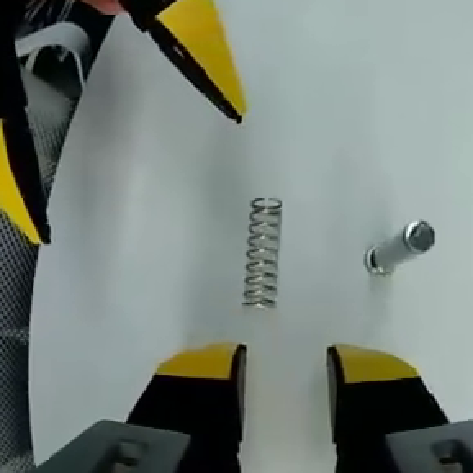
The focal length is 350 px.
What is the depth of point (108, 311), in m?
0.164
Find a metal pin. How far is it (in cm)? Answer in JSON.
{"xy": [416, 239], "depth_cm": 11.3}
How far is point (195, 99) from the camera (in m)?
0.208
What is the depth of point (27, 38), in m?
0.468
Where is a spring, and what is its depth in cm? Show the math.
Location: (264, 223)
Edges: (259, 306), (266, 198)
Size in the image = √((266 − 259)² + (306 − 198)²) = 108 px
Real size ≈ 5.6 cm
Distance from the camera = focal length × real size ÷ size in the image = 350 × 5.6 ÷ 108 = 18.1 cm
